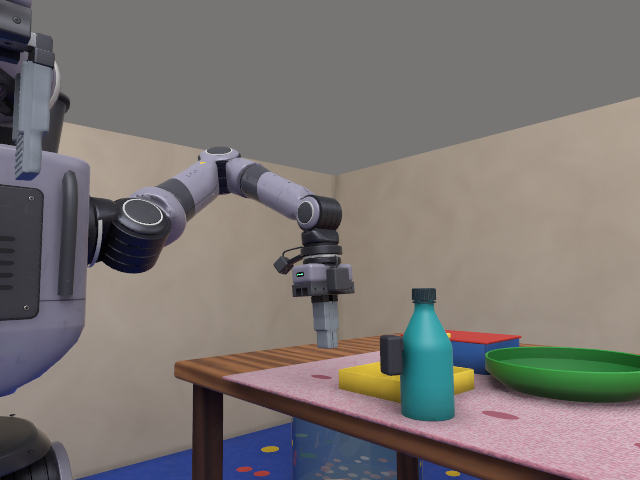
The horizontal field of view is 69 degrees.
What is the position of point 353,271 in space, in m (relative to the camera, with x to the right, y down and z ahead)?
(0.251, 0.236, 3.475)

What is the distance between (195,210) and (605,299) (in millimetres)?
2144

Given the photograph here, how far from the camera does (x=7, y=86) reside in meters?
0.563

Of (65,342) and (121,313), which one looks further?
(121,313)

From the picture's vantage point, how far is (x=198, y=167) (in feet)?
2.829

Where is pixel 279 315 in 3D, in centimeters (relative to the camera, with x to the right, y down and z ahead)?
(-28.0, 52.3, 321.2)

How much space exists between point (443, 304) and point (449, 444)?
2.452 m

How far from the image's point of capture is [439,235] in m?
2.929

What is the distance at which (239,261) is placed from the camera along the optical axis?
9.945 feet

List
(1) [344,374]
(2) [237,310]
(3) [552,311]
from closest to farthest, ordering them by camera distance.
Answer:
1. (1) [344,374]
2. (3) [552,311]
3. (2) [237,310]

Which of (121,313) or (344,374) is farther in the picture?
(121,313)

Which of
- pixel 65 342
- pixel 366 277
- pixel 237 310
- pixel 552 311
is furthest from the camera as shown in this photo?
pixel 366 277

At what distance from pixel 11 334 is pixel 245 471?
214.7 centimetres

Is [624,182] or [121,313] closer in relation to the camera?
[624,182]

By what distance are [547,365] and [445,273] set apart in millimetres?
2038

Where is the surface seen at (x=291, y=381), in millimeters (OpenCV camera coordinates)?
(-51, 253, 829)

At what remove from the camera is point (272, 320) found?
317.0 cm

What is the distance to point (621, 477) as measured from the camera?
1.351 ft

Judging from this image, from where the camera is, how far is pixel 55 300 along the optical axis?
547mm

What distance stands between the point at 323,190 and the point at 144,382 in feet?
6.042

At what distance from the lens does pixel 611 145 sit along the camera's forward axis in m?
2.233

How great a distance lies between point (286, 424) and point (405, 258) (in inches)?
54.63

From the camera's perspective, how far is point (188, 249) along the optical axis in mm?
2800
